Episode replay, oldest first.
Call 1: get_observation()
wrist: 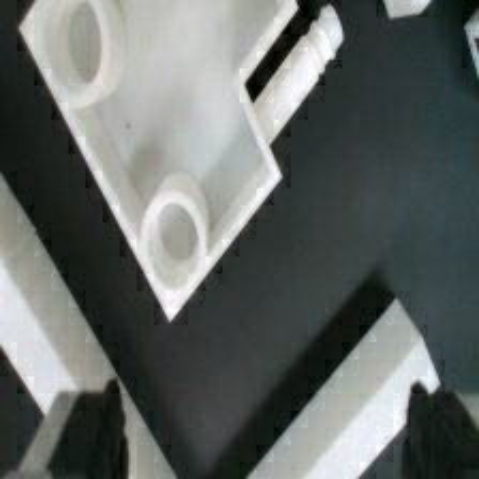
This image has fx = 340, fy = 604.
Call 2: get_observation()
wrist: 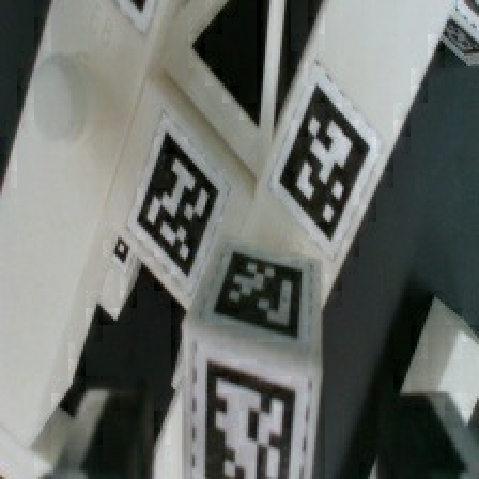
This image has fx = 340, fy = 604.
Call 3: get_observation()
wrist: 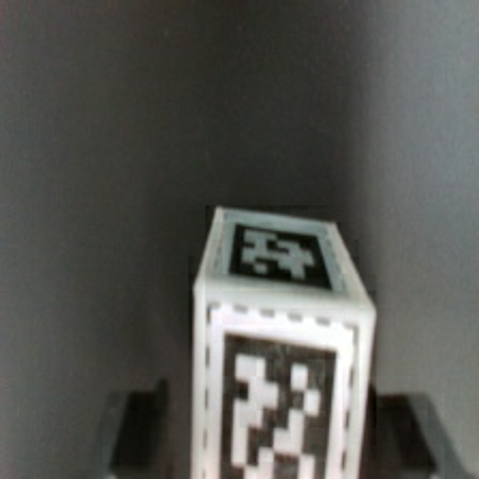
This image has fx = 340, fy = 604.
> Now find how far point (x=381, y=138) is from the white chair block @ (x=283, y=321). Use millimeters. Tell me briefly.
approx 42 millimetres
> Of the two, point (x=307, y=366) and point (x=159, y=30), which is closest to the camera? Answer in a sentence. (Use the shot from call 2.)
Point (x=307, y=366) is in front.
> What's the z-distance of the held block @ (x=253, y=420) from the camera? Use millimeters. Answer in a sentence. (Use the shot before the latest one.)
It's about 80 millimetres away.
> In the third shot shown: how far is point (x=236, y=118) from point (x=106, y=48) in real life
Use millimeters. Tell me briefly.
33 millimetres or so.
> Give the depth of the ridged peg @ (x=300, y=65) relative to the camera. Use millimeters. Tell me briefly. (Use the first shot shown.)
Roughly 167 millimetres from the viewpoint.
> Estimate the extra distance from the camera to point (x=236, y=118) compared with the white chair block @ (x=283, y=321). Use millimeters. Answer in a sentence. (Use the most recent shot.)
I'd say 25 millimetres.
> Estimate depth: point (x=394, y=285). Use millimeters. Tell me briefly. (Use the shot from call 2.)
Approximately 209 millimetres.
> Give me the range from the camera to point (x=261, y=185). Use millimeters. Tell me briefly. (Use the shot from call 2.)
Around 110 millimetres.
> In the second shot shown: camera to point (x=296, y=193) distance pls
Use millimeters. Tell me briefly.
Depth: 109 millimetres.
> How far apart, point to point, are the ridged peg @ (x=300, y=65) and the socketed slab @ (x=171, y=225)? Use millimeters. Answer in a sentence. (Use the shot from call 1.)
It comes to 86 millimetres.
